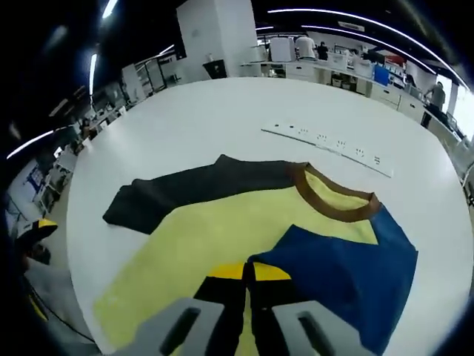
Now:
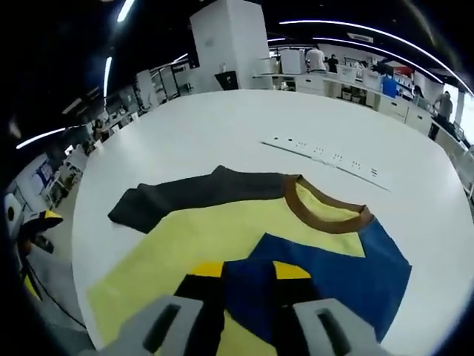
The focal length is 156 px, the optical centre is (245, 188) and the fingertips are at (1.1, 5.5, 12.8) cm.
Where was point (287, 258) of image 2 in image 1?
[311, 249]
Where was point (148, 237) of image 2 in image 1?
[152, 238]
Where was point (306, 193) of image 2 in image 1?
[316, 181]
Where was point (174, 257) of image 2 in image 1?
[184, 258]
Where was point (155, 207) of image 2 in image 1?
[155, 204]
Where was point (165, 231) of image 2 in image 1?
[170, 230]
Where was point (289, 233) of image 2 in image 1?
[306, 224]
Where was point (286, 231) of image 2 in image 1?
[302, 221]
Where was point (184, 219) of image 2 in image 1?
[189, 215]
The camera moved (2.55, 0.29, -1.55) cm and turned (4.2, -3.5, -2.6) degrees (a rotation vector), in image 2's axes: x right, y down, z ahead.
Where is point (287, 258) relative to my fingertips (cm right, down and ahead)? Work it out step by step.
Match in image 1: (311, 249)
Lens distortion: too large to triangulate
Depth ≈ 15.6 cm
Right of the camera ≈ 4.7 cm
Down from the camera ≈ 7.7 cm
Offset = (right, down, depth) − fingertips = (4.7, 7.7, 15.6) − (1.1, 5.5, 12.8) = (3.6, 2.2, 2.8) cm
Would the fingertips close on that exact spot? no
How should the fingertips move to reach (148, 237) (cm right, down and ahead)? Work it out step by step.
Match in image 1: (152, 238)
Lens distortion: too large to triangulate
Depth ≈ 18.6 cm
Right of the camera ≈ -14.0 cm
Down from the camera ≈ 7.1 cm
Offset = (right, down, depth) − fingertips = (-14.0, 7.1, 18.6) − (1.1, 5.5, 12.8) = (-15.1, 1.6, 5.8) cm
Would the fingertips close on that exact spot? no
